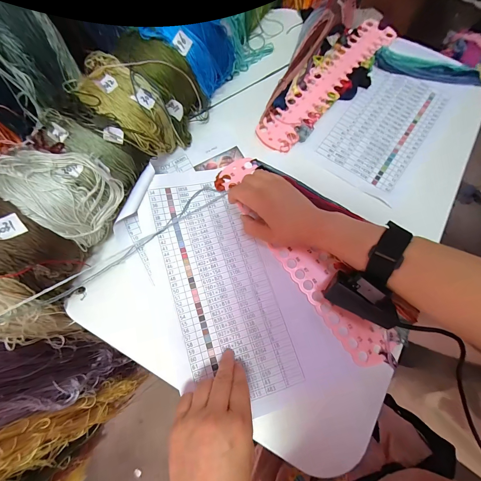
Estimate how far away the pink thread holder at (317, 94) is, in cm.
38.7
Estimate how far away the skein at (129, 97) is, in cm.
31.6
